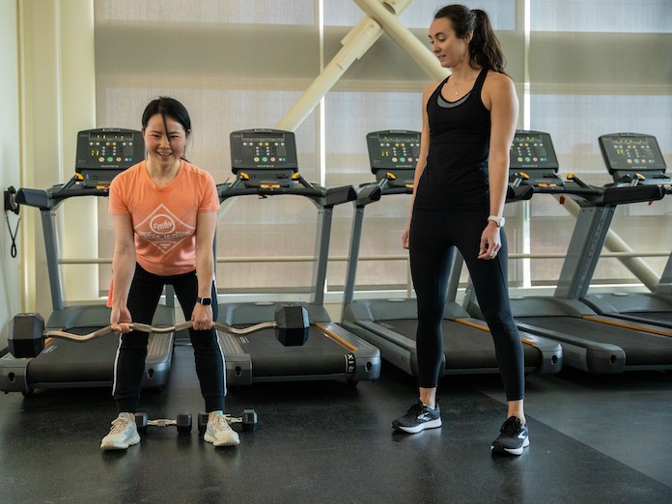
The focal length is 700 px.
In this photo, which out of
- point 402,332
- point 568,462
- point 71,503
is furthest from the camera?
point 402,332

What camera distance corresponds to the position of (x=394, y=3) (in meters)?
5.69

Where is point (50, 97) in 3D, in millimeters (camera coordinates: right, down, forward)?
(-2174, -1181, 5357)

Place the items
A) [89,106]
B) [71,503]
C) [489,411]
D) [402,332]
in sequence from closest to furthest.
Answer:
[71,503], [489,411], [402,332], [89,106]

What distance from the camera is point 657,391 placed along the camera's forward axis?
3.65 m

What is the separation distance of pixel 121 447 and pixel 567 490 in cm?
157

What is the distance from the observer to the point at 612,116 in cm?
641

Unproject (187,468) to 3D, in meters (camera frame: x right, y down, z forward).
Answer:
(-0.51, 0.75, 2.43)

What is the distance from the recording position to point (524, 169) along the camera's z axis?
487 centimetres

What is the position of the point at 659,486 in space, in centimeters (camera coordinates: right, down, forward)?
(103, 74, 223)

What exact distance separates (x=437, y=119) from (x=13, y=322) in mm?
1669

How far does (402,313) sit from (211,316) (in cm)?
261

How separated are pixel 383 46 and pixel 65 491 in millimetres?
4702

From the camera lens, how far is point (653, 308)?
5.35 meters

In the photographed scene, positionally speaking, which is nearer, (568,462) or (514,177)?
(568,462)

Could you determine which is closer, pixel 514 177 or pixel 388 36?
pixel 514 177

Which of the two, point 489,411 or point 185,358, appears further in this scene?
point 185,358

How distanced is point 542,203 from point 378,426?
3.89 meters

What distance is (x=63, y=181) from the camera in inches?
215

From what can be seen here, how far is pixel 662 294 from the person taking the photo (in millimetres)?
5484

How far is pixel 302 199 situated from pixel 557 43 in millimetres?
2699

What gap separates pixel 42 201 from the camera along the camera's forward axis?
13.8 ft

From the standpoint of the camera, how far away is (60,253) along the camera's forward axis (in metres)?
4.83
